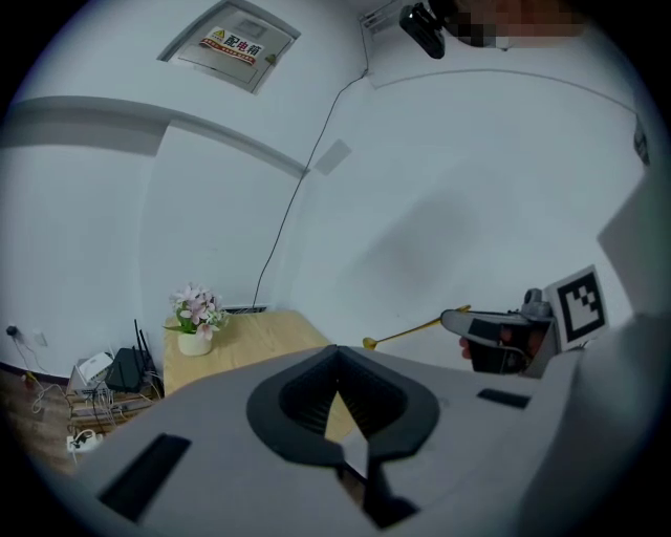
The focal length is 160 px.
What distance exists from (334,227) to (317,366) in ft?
2.322

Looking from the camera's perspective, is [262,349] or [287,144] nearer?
[262,349]

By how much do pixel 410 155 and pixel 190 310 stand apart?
0.904m

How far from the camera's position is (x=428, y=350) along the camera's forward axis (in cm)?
44.4

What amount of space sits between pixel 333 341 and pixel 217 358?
1.581 ft

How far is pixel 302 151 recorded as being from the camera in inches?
26.18

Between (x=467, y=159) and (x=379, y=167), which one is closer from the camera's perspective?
(x=467, y=159)

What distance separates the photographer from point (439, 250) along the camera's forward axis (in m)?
0.450

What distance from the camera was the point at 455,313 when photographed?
0.156 m

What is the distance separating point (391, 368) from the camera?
74 millimetres

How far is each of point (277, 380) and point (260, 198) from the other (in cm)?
78.5

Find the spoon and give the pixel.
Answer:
(418, 325)

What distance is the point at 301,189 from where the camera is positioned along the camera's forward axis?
0.787 m

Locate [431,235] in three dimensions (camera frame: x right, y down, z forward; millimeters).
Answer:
(313, -105, 468)

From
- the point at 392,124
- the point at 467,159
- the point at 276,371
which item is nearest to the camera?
the point at 276,371

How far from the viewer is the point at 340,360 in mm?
97

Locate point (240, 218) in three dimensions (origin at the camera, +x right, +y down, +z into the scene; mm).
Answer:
(-430, -221, 637)

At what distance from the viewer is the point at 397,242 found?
54.3 centimetres
